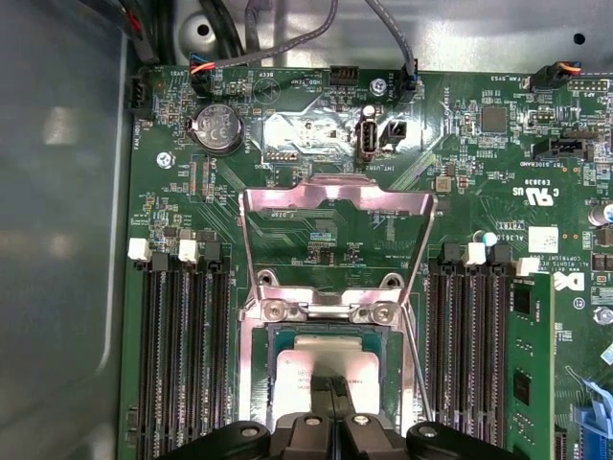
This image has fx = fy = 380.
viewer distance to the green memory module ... 14 cm
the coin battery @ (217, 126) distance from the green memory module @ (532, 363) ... 16 cm
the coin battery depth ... 16 cm
